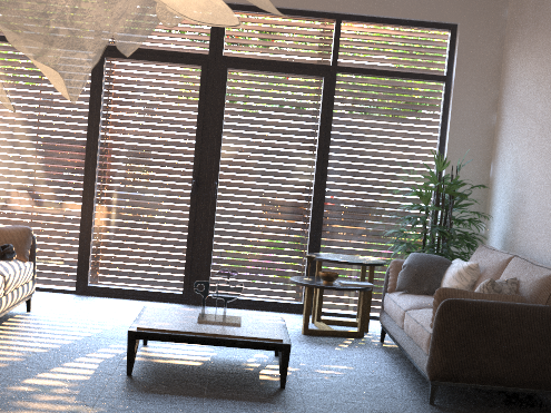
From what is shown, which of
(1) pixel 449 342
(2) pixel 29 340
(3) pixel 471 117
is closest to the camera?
(1) pixel 449 342

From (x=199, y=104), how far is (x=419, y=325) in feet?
12.2

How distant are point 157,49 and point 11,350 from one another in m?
3.79

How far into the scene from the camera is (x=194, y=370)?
6.59 m

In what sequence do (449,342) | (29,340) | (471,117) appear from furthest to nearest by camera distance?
(471,117) → (29,340) → (449,342)

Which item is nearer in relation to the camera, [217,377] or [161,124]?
[217,377]

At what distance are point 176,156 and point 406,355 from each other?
11.5ft

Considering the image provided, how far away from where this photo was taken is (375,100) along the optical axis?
9625 millimetres

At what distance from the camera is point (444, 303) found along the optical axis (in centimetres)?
619

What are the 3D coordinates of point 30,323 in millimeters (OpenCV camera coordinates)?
(-1945, 928, 7753)

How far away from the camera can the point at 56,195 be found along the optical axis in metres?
9.55

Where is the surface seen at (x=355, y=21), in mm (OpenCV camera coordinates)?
(765, -1765, 9535)

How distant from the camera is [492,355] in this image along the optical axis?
20.2 ft

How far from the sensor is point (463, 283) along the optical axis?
7645mm

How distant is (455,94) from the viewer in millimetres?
9475

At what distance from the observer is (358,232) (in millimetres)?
9673

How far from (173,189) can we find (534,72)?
3530 mm

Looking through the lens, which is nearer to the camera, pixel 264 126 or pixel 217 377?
pixel 217 377

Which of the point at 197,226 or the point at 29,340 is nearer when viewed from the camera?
the point at 29,340

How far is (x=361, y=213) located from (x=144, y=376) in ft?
12.9

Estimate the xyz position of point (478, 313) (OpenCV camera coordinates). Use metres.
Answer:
(1.26, 0.67, 6.16)

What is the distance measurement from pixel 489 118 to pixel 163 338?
4.59 m

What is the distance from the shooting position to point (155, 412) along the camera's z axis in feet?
17.7
